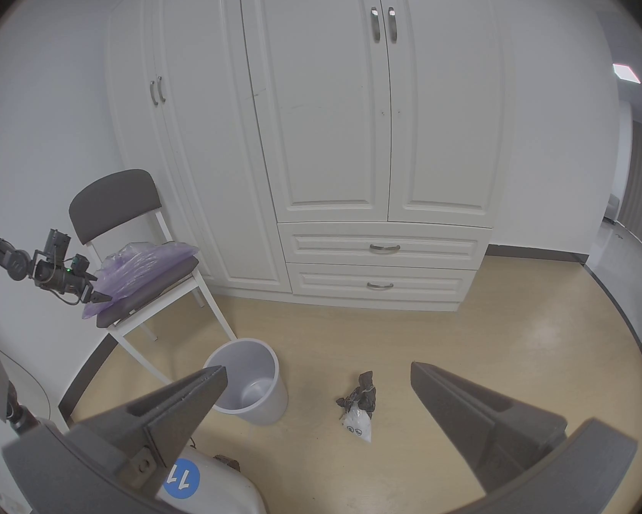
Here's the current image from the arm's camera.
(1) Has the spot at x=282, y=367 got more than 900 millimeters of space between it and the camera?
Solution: No.
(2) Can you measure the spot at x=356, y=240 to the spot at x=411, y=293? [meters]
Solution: Approximately 0.349 meters.
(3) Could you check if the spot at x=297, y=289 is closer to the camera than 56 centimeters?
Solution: No.
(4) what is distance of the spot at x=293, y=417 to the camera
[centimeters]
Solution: 52.9 centimeters, roughly.
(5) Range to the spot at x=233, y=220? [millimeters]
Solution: The camera is 764 millimeters from the spot at x=233, y=220.
